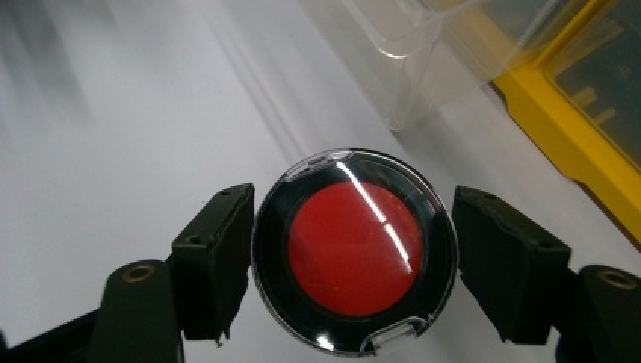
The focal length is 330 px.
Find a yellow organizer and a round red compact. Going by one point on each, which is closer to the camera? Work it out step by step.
Yellow organizer: at (558, 142), depth ≈ 17.9 cm
Round red compact: at (356, 250), depth ≈ 8.2 cm
Comparison: 8.2 < 17.9
Closer: round red compact
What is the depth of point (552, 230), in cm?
18.0
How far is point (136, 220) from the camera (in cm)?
18.7
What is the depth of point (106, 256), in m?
0.181
